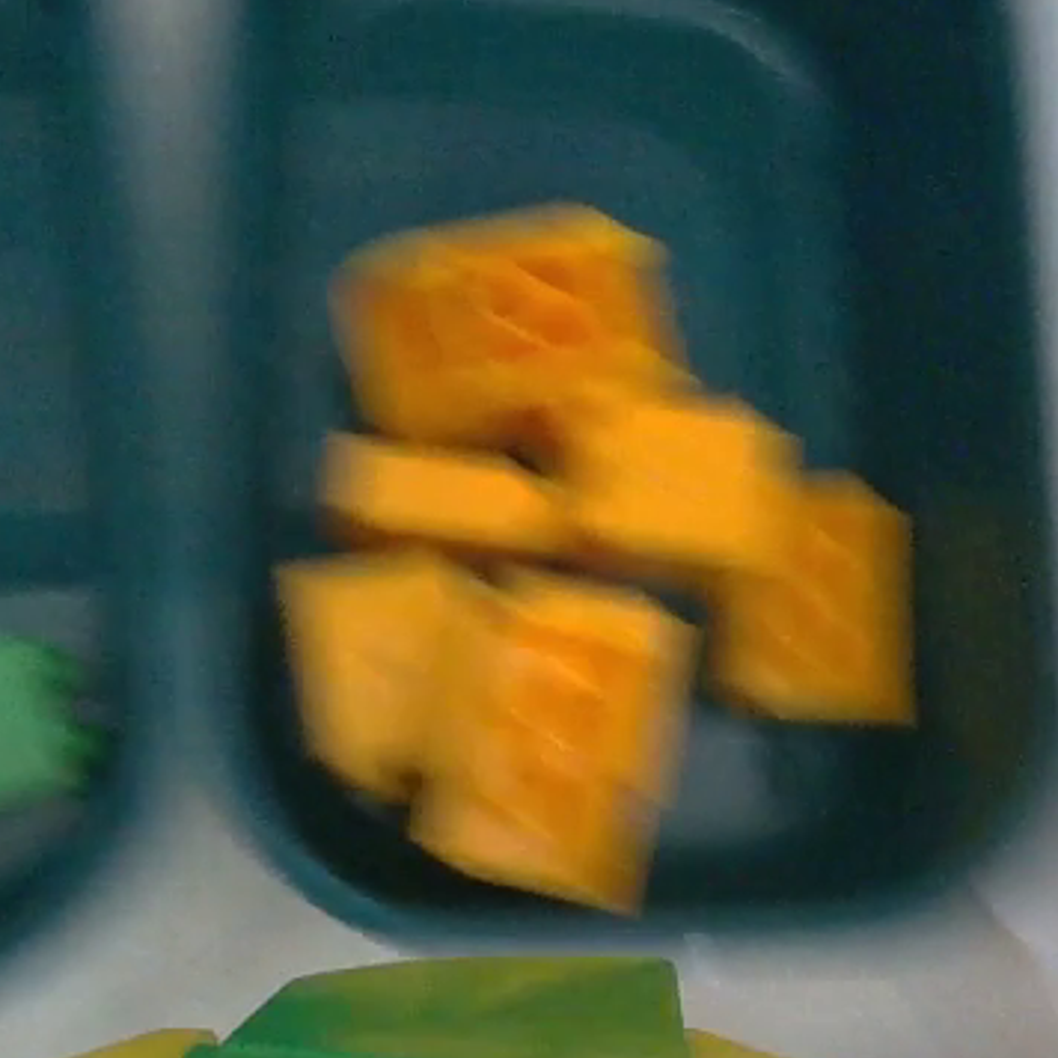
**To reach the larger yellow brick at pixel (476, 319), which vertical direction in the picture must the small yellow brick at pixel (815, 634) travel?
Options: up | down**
up

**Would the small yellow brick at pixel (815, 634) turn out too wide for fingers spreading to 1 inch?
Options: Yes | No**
Yes

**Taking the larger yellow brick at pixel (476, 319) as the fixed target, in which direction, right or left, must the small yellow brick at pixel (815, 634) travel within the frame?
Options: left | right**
left

